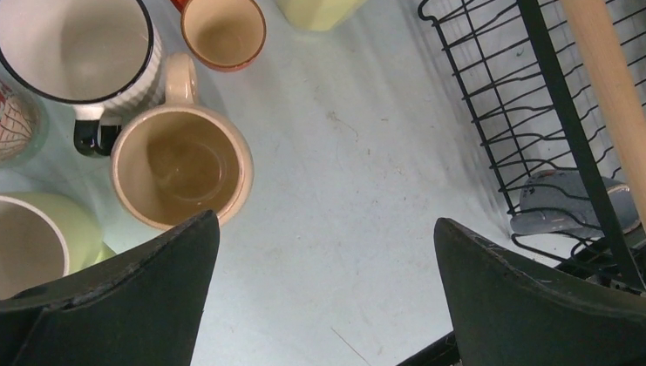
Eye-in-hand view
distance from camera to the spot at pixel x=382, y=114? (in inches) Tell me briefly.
From the viewpoint of this photo, the spot at pixel x=382, y=114 is 15.1 in away.
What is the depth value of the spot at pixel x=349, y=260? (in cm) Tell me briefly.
The depth of the spot at pixel x=349, y=260 is 37.9 cm.
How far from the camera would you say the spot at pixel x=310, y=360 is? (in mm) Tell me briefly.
The range from the camera to the spot at pixel x=310, y=360 is 371 mm.
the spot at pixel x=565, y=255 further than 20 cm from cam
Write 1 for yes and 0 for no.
1
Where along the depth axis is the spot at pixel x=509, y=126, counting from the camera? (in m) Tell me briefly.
The estimated depth of the spot at pixel x=509, y=126 from the camera is 0.420 m.
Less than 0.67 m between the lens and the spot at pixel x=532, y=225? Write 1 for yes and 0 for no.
1
